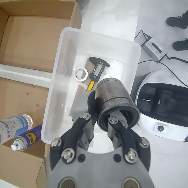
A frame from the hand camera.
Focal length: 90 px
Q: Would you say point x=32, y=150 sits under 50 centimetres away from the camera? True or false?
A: True.
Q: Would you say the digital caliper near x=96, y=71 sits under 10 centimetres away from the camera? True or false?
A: False.
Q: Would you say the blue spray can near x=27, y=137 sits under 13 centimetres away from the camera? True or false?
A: False.
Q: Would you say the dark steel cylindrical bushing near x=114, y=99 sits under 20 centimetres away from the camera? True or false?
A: True.
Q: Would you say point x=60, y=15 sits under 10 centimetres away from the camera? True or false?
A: False.
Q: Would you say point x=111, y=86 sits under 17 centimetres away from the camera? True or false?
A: True.
